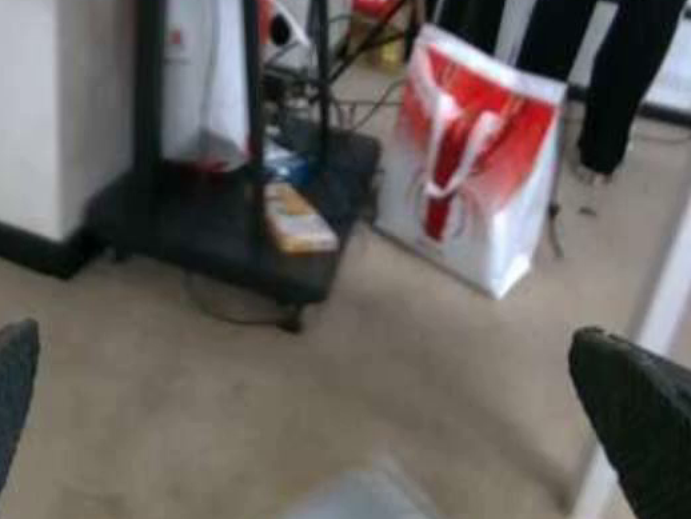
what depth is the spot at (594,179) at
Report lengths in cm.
195.3 cm
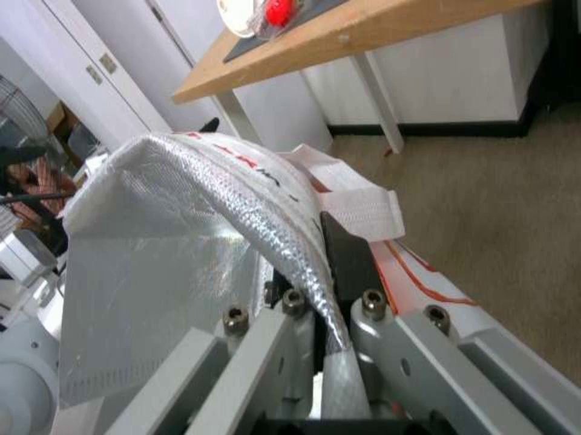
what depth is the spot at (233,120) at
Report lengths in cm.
81.5 cm
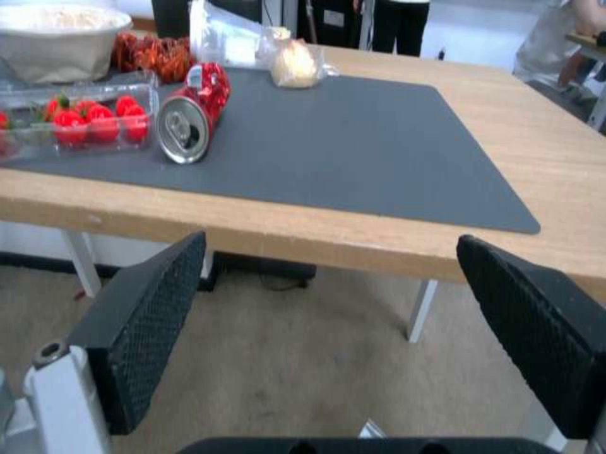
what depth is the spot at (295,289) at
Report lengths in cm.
124.1 cm
